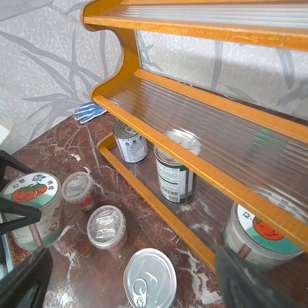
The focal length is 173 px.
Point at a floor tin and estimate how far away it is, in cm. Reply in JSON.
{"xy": [150, 275], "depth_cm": 25.3}
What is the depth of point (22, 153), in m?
0.604
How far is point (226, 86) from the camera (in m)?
0.581
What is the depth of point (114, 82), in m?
0.417
